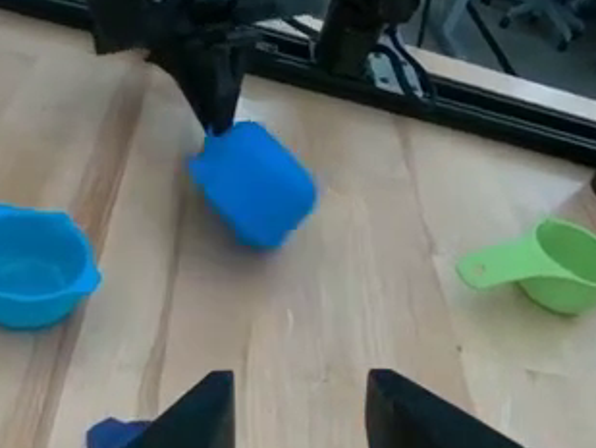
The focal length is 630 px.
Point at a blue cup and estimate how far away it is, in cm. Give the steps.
Pixel: (255, 180)
Endpoints: (206, 137), (296, 227)
Size in pixels = √((296 - 206)² + (227 - 137)²) = 127 px
Real size ≈ 8.4 cm
Depth = focal length × real size / size in pixels = 630 × 8.4 / 127 = 41.7 cm
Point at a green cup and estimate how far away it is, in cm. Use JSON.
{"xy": [568, 273], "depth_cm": 42.4}
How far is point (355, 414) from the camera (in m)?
0.34
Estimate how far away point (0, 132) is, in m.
0.44
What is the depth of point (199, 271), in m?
0.39
